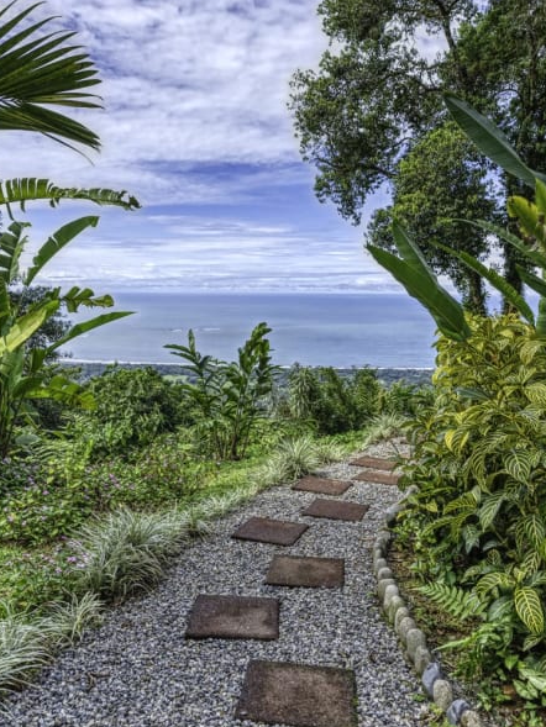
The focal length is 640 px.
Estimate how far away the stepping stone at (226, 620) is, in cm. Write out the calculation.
Endpoints: (187, 616), (279, 617)
Actual size ~ 38.9 cm
Size in the image = sqrt((279 - 187)**2 + (617 - 616)**2) = 92 px
Depth = focal length * actual size / size in the image = 640 * 38.9 / 92 = 270.6 cm
